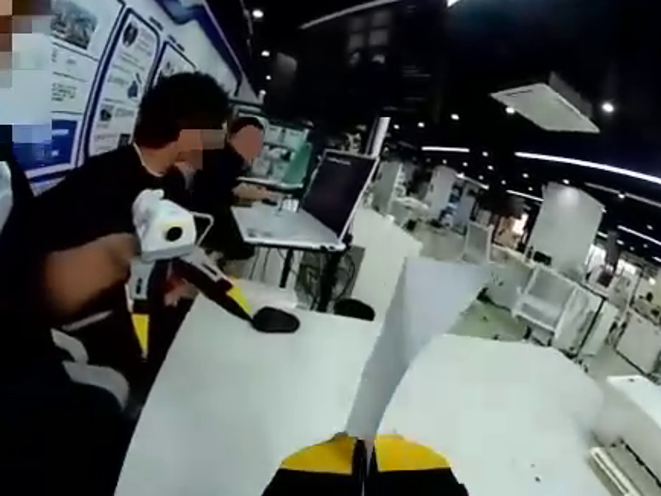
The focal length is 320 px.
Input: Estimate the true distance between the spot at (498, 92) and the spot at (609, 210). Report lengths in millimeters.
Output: Approx. 3997 millimeters
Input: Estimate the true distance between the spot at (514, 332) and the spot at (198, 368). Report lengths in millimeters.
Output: Approx. 3799 millimeters
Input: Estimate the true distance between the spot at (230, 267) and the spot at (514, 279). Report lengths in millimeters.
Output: Approx. 3139 millimeters
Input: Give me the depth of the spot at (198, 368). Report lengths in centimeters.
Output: Approx. 44.7 centimeters
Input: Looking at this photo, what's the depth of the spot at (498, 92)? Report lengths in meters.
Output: Approx. 2.823 meters
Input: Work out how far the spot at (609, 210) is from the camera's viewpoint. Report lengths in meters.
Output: Approx. 4.428 meters
